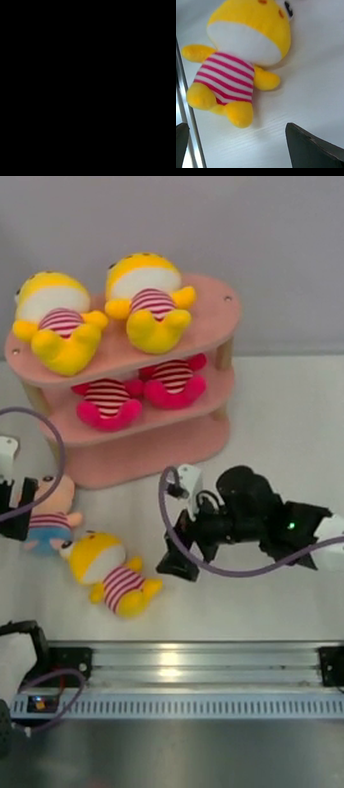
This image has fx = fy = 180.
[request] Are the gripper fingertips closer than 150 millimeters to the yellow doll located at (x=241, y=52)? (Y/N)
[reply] Y
